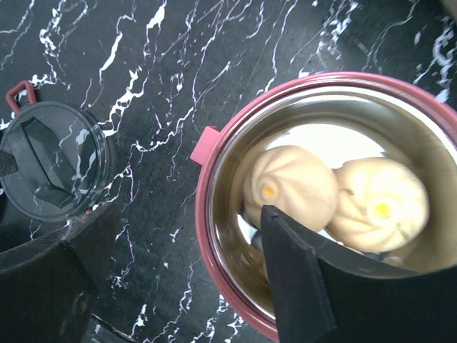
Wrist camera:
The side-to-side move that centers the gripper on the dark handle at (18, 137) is 18.8 cm left.
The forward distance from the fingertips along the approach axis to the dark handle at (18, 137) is 16.3 cm.
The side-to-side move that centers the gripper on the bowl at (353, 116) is 9.7 cm right.
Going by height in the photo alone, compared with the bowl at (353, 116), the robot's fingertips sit lower.
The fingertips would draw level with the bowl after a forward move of 5.9 cm.
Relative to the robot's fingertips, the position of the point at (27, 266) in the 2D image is lower.
